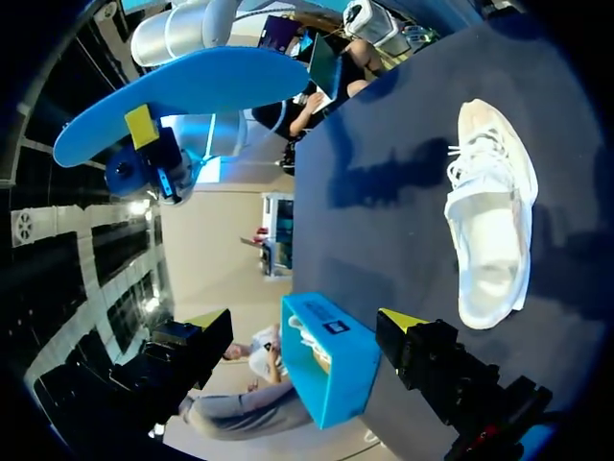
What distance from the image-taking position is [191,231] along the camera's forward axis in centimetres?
205.1

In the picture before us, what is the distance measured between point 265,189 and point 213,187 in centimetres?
59.7

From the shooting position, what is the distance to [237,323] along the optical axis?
2485 millimetres

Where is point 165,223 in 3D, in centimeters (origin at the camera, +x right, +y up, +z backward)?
(-157.3, 13.2, -189.4)

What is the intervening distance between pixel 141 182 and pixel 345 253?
50.9cm

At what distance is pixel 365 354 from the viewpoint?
37.7 cm

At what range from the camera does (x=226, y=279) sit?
2.357 m

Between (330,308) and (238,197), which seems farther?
(238,197)

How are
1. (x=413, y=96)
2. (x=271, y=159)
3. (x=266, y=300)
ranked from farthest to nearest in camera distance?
(x=266, y=300) > (x=271, y=159) > (x=413, y=96)

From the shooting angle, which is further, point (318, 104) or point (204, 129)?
point (318, 104)

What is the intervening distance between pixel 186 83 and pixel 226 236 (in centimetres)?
229.1

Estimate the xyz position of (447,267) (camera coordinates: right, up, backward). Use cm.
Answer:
(23.3, -5.3, -27.0)

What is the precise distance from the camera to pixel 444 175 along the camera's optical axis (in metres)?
0.270

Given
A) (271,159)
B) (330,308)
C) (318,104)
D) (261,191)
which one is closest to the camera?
(330,308)

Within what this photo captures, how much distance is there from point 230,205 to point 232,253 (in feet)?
1.872

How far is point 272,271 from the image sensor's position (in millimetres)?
1742

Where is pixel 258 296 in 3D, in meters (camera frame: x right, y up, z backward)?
(-0.619, -0.813, -2.564)

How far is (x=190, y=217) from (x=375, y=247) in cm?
213.6

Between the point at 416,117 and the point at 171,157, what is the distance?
0.421m

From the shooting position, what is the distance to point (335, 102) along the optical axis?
0.944 metres

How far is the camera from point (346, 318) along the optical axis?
51.5 cm

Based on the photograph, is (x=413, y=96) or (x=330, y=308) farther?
(x=330, y=308)

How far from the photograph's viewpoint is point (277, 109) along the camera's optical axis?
47.12 inches
